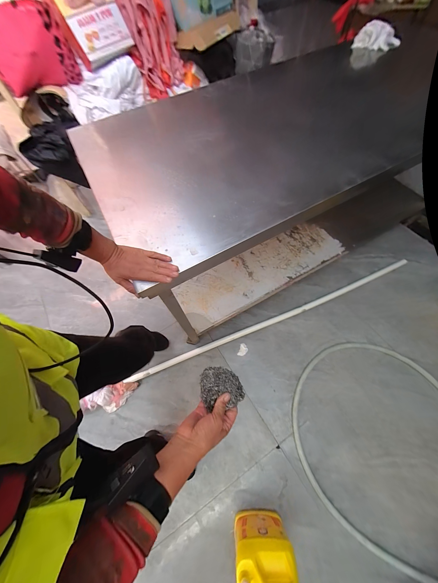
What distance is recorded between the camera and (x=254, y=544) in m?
0.713

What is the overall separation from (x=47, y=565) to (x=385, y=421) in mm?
1357

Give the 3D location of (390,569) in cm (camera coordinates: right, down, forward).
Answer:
(67.6, 109.8, 82.6)

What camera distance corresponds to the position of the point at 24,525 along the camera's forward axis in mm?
179

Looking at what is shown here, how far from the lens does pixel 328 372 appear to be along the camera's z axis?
1.143 meters

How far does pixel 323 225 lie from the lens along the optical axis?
4.875ft

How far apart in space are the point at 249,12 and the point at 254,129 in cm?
190.2

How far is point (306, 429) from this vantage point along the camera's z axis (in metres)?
1.029

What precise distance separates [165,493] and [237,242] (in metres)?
0.486

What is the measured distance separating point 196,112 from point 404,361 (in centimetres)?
155.2

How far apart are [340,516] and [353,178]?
4.345ft

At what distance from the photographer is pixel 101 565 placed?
23.0cm

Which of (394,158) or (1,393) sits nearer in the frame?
(1,393)

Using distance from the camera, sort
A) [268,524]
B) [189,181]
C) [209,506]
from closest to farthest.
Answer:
[189,181] < [268,524] < [209,506]

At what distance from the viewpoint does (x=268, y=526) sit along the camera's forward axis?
0.807 meters

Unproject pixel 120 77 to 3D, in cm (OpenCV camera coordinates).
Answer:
(-61.6, -134.0, 130.9)

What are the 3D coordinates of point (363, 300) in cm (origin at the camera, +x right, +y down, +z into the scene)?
(89.7, 5.4, 130.5)

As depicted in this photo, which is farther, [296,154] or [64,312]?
[64,312]

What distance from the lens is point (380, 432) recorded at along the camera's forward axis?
3.337ft

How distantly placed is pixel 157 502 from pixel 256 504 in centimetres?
96.4

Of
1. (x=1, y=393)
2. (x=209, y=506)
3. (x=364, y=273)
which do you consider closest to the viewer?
(x=1, y=393)

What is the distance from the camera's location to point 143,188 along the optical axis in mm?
634
